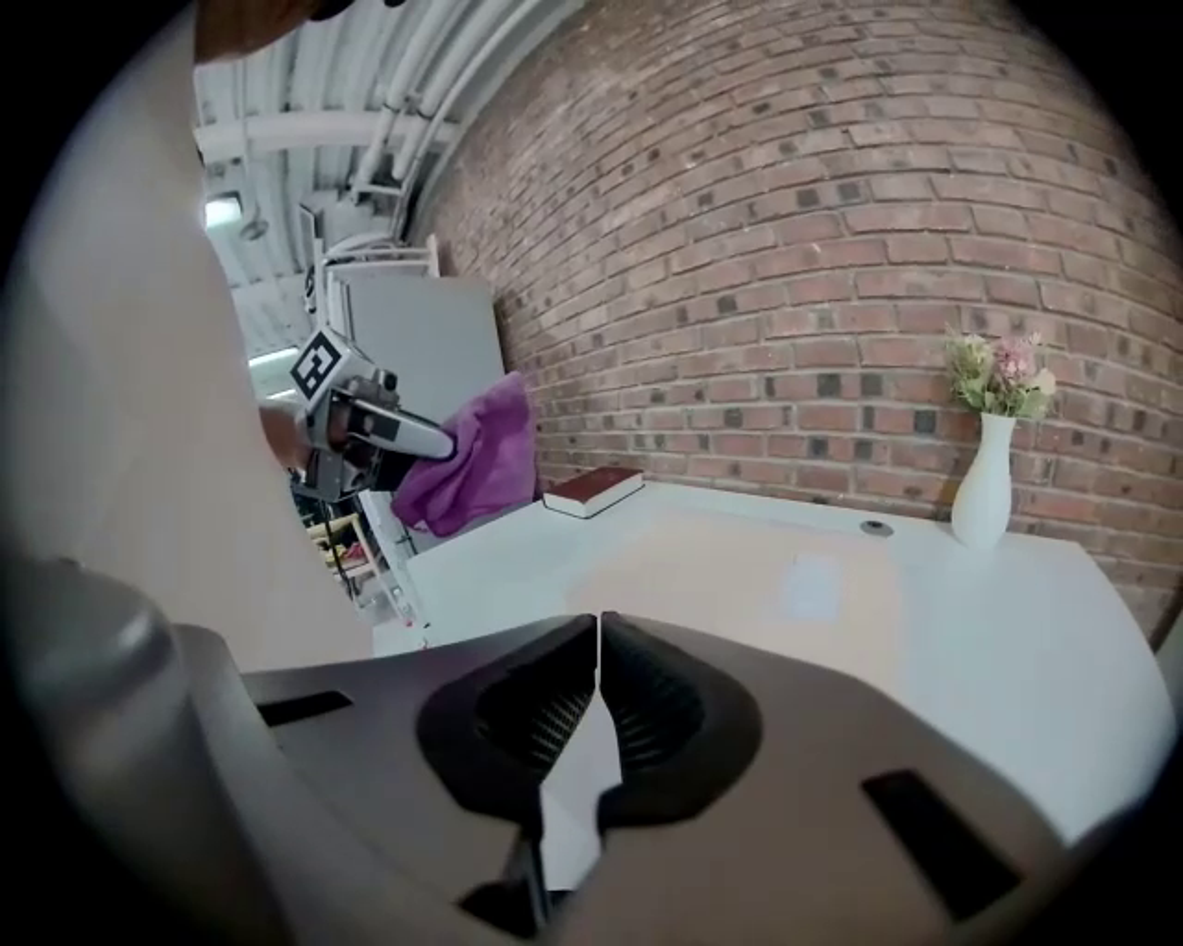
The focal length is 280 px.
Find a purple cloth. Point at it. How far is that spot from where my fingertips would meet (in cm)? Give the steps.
Where the fingertips would meet: pixel (575, 605), depth ≈ 10.7 cm
Purple cloth: pixel (487, 477), depth ≈ 25.2 cm
Ahead = object depth - fingertip depth = 25.2 - 10.7 = 14.5 cm
Right of the fingertips ≈ -9.2 cm
Down from the fingertips ≈ -5.0 cm
Total distance = √(ahead² + right² + down²) = √(14.5² + (-9.2)² + (-5.0)²) = 17.9 cm
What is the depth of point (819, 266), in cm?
35.3
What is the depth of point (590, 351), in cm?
80.2
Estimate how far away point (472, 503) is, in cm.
25.1
